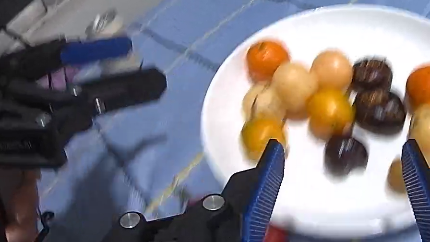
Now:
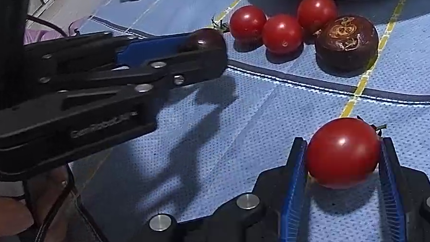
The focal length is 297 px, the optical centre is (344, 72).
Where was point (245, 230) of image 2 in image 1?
on the gripper
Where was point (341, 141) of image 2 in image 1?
out of view
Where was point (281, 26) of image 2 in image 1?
out of view
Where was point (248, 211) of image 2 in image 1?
on the gripper
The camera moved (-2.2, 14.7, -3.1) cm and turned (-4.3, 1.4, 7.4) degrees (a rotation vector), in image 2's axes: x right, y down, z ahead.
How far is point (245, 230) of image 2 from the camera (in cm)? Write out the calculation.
Match in image 1: it moves with the camera, so can't triangulate
Depth ≈ 6.8 cm
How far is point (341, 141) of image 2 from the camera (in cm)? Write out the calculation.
Match in image 1: out of view, so can't triangulate
Depth ≈ 11.2 cm
